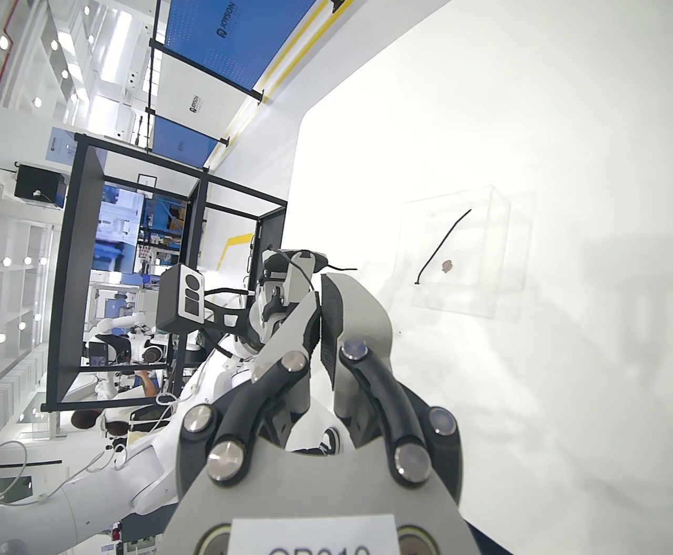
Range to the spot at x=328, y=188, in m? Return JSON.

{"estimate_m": 0.486}

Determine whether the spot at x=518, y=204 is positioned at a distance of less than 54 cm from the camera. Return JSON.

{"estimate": true}

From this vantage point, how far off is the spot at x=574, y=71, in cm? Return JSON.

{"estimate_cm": 19.1}

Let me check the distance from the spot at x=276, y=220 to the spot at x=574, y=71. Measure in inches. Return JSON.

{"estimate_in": 43.3}

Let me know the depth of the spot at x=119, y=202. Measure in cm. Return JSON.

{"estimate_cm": 364.1}

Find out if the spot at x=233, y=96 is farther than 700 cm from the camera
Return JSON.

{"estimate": false}

